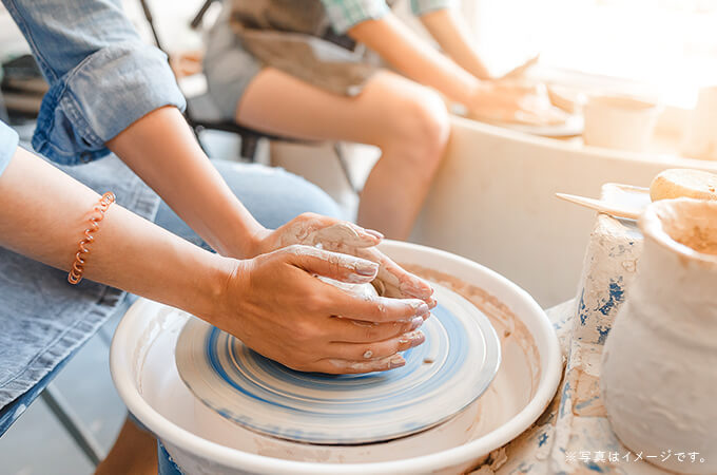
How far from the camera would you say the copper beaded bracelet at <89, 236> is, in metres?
0.561 metres
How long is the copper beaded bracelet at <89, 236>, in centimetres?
7.0 centimetres
